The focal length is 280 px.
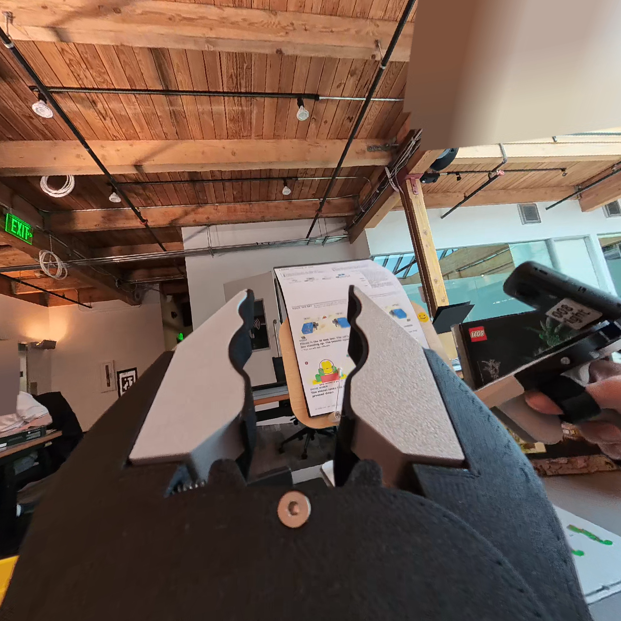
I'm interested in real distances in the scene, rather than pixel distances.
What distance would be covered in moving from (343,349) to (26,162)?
3817 mm

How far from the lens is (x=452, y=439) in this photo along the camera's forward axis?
6.6 centimetres

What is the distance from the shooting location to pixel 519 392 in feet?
0.78

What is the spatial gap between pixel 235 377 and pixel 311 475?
609 mm

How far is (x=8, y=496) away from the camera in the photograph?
1556mm

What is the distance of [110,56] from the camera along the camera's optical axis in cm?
214.4

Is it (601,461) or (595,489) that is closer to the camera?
(595,489)

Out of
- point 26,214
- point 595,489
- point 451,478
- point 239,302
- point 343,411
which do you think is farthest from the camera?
point 26,214

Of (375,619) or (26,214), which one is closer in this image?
(375,619)

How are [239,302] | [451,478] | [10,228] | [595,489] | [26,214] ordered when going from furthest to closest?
[26,214] → [10,228] → [595,489] → [239,302] → [451,478]

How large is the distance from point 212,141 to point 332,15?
1594 mm

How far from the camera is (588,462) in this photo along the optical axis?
1.466 ft

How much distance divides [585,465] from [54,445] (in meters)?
3.04

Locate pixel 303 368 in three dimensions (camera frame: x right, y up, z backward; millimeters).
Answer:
(-16, -116, -545)

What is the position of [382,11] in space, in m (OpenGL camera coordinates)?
(0.556, 2.318, -2.227)

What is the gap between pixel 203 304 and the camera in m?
4.61

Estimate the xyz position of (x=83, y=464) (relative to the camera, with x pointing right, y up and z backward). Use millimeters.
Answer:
(-50, -34, -59)

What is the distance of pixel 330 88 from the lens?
2771mm

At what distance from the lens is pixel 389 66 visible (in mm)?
2654

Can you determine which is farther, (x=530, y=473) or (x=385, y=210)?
(x=385, y=210)

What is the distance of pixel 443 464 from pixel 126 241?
235.39 inches

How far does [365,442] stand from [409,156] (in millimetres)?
3870

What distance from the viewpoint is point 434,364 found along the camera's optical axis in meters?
0.09
